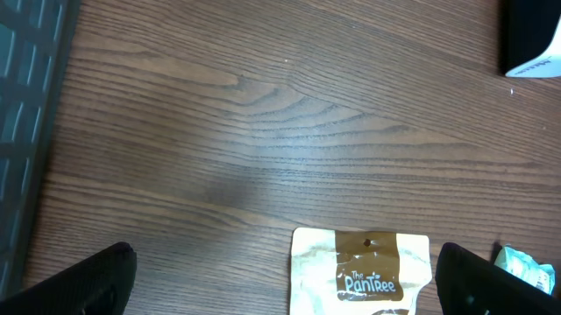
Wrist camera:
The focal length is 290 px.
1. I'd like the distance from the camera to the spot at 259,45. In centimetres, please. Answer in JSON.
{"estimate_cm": 27.2}
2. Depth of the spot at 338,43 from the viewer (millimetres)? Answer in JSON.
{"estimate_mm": 288}
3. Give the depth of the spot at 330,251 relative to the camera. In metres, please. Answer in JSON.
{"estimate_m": 0.281}
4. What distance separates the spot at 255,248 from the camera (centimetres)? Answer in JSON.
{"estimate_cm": 27.4}
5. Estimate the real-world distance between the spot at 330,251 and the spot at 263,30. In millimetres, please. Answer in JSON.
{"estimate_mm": 225}
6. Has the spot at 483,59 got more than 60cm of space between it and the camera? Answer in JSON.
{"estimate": false}
